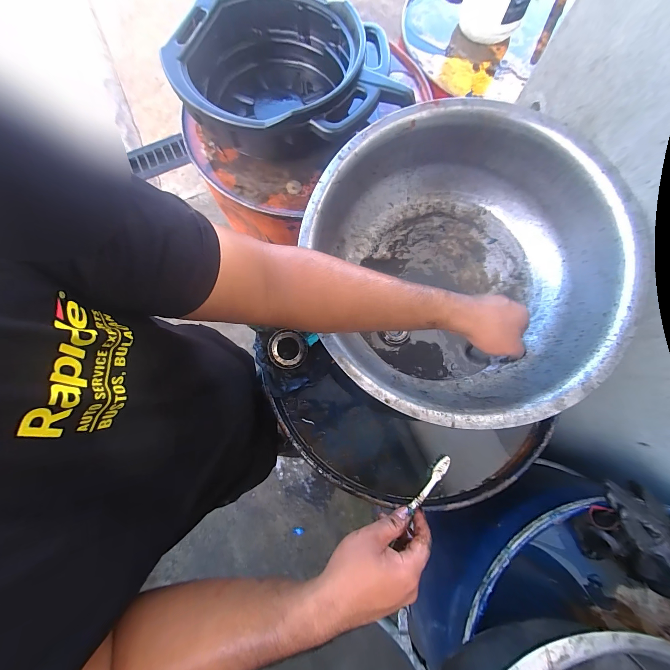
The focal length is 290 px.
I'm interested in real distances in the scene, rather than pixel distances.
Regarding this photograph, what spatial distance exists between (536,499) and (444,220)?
555mm

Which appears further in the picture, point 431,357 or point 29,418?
point 431,357

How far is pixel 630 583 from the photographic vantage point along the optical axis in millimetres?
472

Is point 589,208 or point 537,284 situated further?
point 537,284

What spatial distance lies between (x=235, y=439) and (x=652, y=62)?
2.451ft

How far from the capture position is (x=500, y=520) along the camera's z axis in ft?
1.682

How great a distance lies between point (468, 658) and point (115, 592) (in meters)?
0.415

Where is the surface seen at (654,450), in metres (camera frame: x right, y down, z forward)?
(0.652, 0.235, 0.588)

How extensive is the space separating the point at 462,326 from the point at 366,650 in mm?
1378

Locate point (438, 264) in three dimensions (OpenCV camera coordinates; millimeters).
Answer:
(211, -145, 589)

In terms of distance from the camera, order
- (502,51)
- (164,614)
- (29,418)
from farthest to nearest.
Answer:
(502,51) → (164,614) → (29,418)

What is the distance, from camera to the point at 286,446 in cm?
123.0

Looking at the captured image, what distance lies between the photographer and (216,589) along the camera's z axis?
31.1 centimetres

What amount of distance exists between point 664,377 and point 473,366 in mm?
336

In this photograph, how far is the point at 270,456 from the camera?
2.196 ft

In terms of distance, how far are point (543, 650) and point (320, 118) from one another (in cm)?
80.5

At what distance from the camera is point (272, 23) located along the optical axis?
2.220 feet

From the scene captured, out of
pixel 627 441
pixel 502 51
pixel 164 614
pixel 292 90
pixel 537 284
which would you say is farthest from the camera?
pixel 502 51

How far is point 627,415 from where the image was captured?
61.0 cm

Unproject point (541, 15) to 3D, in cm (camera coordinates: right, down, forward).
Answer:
(64.0, -98.9, 89.4)

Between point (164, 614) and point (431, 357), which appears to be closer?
point (164, 614)

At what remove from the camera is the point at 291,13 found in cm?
65.5

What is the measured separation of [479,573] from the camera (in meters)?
0.472
